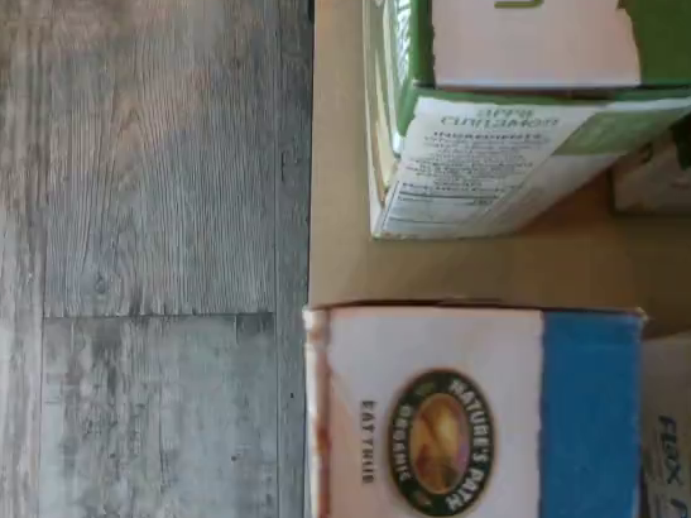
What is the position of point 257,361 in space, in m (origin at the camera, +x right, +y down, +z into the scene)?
(-0.050, 0.058, 0.429)

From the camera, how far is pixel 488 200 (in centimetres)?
25.4

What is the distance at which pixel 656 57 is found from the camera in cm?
15.6

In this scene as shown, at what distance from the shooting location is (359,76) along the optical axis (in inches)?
14.34

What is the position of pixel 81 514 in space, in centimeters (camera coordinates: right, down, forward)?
(-14.7, 14.2, 42.0)

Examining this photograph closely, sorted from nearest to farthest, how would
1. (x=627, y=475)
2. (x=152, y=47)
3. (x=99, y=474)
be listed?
(x=627, y=475) → (x=99, y=474) → (x=152, y=47)

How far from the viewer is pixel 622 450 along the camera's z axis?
0.151m

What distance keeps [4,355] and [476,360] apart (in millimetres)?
361

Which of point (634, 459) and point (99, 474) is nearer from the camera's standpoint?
point (634, 459)

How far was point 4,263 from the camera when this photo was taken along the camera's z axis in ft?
1.449

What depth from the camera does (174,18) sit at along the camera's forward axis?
0.460 metres

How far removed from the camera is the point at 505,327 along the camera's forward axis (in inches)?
5.96

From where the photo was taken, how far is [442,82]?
6.10 inches

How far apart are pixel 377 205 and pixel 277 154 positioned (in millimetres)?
169

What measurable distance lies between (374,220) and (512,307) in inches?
6.74

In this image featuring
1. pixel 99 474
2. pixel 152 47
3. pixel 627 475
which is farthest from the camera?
pixel 152 47

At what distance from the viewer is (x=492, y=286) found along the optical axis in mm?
350

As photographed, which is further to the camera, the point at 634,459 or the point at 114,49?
the point at 114,49

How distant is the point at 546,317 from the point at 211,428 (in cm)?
30.8

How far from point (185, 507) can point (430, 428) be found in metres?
0.308

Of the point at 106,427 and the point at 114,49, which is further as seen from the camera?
the point at 114,49

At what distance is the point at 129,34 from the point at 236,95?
0.074m

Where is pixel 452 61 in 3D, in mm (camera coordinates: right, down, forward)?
(22, -40, 155)
